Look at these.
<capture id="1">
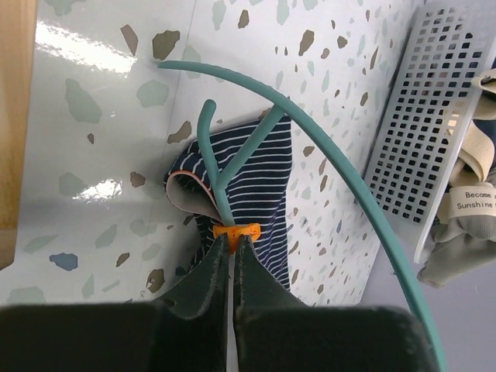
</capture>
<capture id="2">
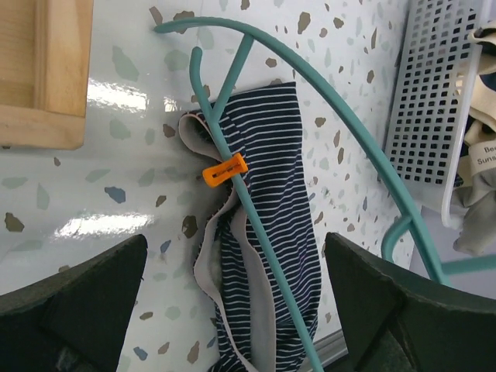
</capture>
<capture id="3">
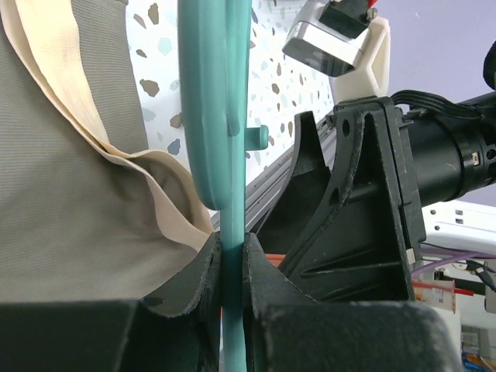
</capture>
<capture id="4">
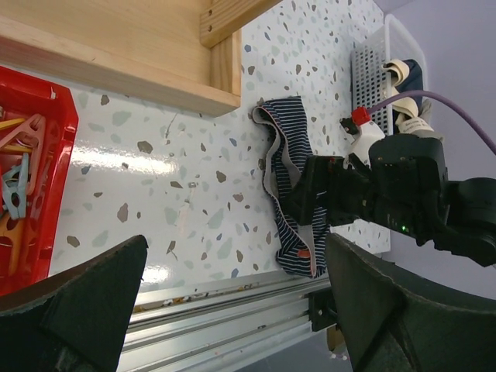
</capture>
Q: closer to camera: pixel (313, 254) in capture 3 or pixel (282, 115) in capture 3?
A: Pixel (313, 254) in capture 3.
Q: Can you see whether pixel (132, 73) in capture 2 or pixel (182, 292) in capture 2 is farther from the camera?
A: Pixel (182, 292) in capture 2.
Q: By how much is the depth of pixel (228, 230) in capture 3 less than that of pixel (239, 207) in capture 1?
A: 4.4in.
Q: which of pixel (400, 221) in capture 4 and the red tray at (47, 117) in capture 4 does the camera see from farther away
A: Pixel (400, 221) in capture 4.
